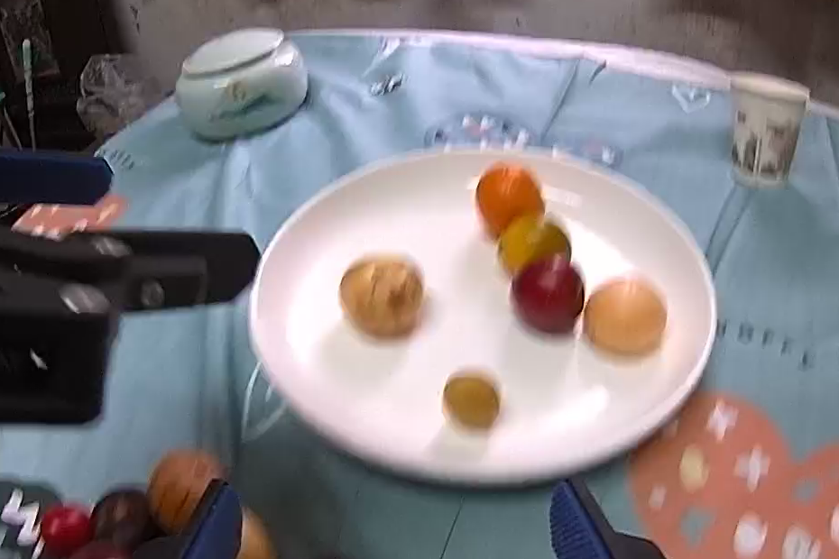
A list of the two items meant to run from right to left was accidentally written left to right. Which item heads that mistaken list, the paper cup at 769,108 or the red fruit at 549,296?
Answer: The red fruit
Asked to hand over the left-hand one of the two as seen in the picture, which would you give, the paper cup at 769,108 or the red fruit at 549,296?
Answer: The red fruit
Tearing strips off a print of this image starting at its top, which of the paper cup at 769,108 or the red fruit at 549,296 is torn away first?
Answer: The paper cup
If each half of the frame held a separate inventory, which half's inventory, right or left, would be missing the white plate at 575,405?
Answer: Left
